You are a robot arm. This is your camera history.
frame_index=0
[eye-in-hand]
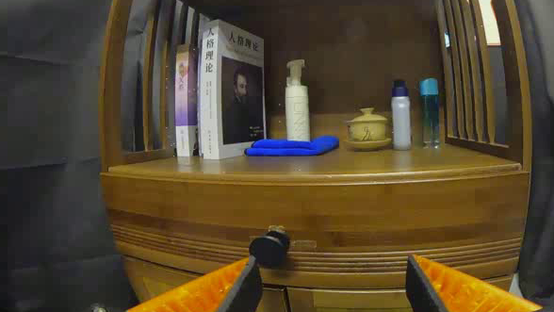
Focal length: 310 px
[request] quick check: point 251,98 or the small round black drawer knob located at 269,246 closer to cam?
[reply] the small round black drawer knob located at 269,246
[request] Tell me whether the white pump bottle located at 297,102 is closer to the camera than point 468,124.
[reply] nope
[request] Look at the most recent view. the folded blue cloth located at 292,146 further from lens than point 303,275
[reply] yep
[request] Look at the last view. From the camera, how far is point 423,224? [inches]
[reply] 11 in
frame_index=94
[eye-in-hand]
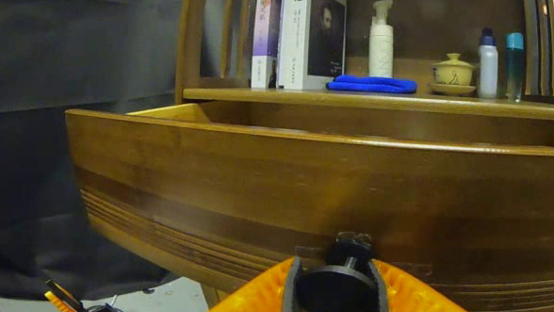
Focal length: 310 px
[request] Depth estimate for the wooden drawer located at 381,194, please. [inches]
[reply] 6 in
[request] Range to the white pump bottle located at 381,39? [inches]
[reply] 19 in
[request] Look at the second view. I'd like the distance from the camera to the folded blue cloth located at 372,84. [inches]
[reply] 19 in
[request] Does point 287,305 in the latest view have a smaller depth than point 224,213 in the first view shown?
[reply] yep
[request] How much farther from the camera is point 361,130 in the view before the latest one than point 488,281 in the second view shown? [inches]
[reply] 15 in
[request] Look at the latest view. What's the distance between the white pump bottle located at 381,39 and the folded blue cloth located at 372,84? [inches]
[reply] 4 in
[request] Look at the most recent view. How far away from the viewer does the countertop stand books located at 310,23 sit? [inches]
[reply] 18 in
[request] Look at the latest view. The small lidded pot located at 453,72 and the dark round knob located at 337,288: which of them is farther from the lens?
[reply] the small lidded pot
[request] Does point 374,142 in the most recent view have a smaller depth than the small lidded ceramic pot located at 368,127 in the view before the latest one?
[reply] yep
